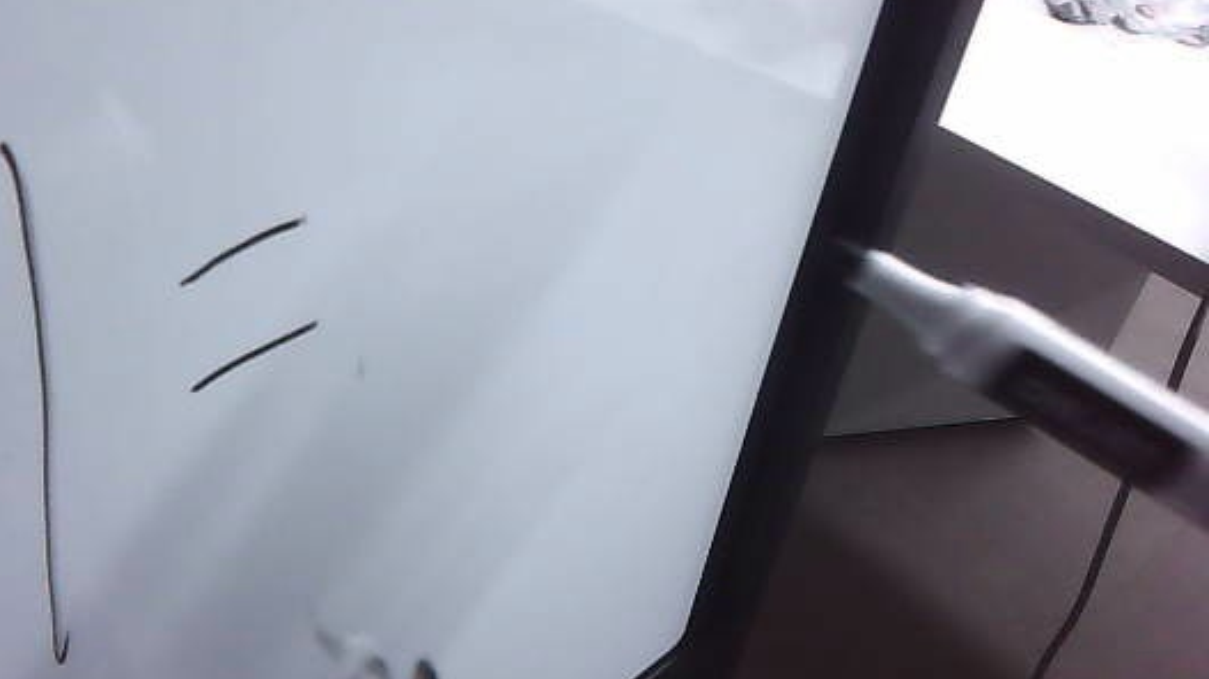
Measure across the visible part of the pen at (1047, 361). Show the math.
Actual size ≈ 1.3 cm
Edge pixels: (1018, 411), (1066, 330)
Apparent size = sqrt((1066 - 1018)^2 + (411 - 330)^2) = 94 px
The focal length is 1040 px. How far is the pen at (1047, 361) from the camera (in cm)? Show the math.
Distance = focal length * actual size / apparent size = 1040 * 1.3 / 94 = 14.4 cm
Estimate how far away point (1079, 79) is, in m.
0.945
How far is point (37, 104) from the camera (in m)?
0.167
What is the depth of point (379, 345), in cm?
25.2
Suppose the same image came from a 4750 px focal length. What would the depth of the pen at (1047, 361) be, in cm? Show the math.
Distance = focal length * actual size / apparent size = 4750 * 1.3 / 94 = 65.7 cm
